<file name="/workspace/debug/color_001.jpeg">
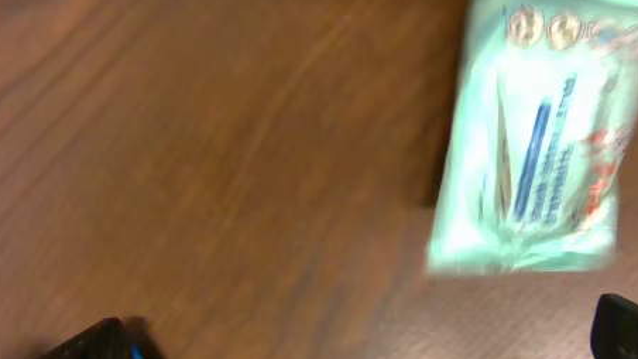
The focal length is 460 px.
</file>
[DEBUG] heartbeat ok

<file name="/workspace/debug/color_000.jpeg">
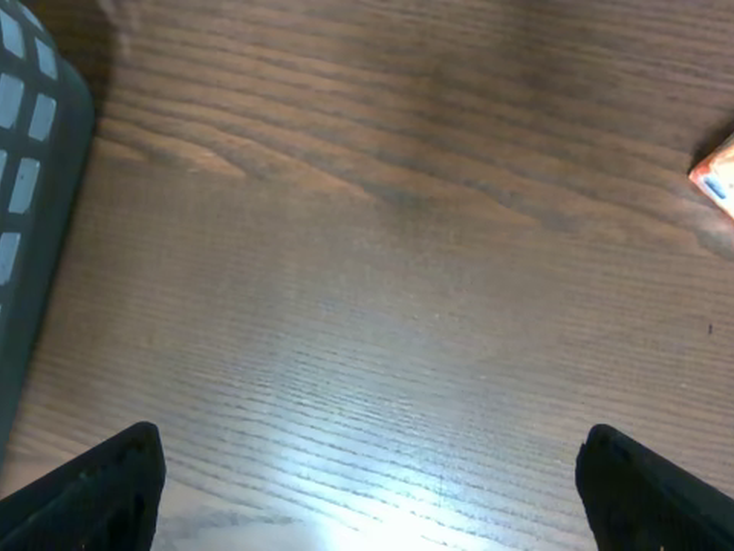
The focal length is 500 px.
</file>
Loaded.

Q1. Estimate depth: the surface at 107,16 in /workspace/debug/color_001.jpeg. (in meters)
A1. Close to 0.259 metres.

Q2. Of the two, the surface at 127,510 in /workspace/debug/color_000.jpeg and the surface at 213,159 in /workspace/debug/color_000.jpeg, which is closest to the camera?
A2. The nearer one is the surface at 127,510 in /workspace/debug/color_000.jpeg.

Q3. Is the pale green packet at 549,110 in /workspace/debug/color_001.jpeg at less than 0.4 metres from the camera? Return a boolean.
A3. true

